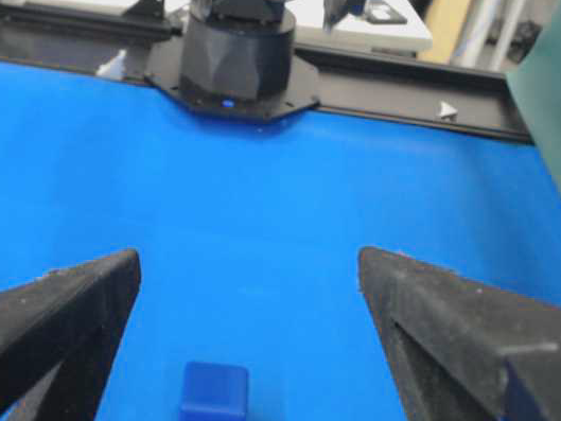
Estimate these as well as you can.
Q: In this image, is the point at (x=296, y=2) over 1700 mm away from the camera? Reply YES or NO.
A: NO
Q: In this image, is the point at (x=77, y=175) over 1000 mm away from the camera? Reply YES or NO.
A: NO
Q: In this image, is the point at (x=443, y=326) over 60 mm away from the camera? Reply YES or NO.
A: YES
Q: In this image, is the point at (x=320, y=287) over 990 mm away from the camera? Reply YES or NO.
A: NO
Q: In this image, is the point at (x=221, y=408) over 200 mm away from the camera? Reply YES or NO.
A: YES
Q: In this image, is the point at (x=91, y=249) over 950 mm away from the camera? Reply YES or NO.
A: NO
